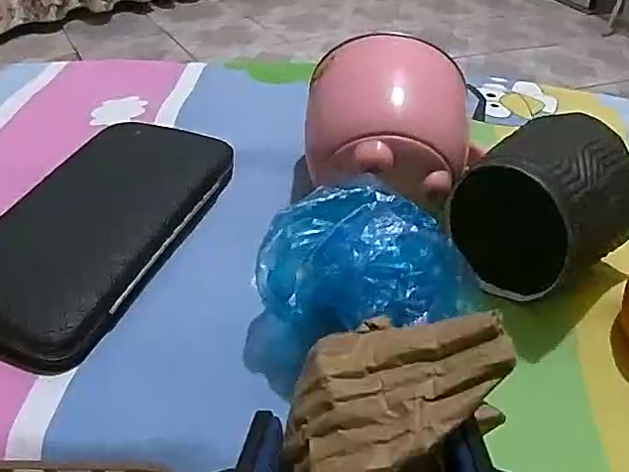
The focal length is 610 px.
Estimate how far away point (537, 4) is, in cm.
242.5
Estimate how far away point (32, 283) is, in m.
0.213
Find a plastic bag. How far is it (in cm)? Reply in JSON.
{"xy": [351, 261], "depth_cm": 18.5}
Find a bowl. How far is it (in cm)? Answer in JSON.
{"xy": [385, 122], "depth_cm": 24.2}
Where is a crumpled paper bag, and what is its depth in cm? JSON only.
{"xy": [390, 439], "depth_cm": 10.1}
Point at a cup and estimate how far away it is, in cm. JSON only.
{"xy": [545, 207], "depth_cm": 20.9}
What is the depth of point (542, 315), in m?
0.242
